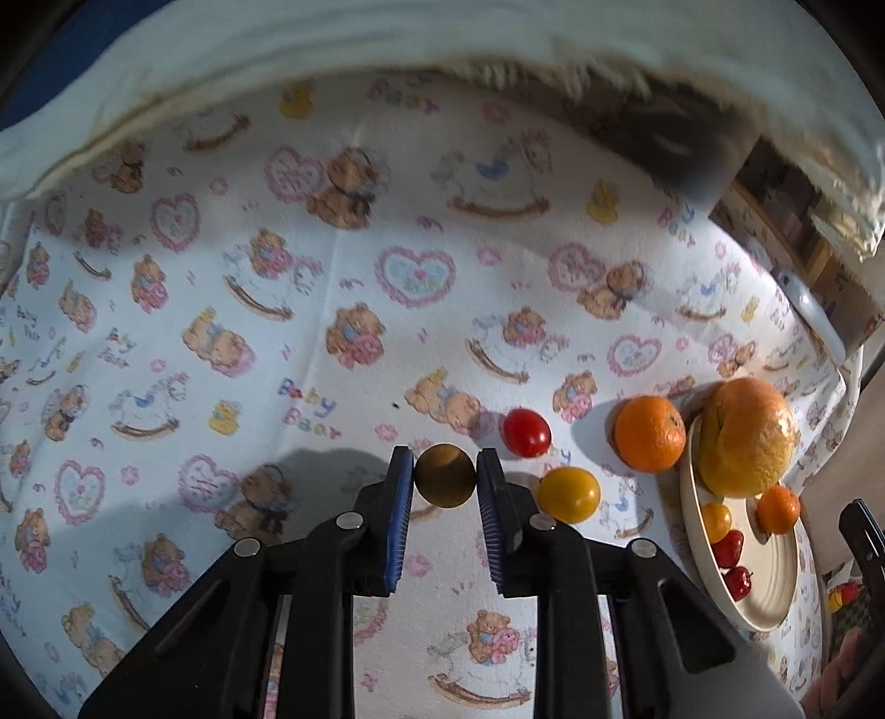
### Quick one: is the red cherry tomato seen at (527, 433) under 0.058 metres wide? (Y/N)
Y

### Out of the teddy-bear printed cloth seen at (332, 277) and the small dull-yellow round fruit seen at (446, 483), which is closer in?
The small dull-yellow round fruit

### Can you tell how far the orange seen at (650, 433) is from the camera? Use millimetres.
~166 millimetres

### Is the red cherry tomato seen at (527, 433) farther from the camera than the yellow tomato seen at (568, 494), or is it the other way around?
The red cherry tomato

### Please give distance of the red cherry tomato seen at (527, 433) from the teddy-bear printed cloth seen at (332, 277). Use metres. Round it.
~0.12 metres

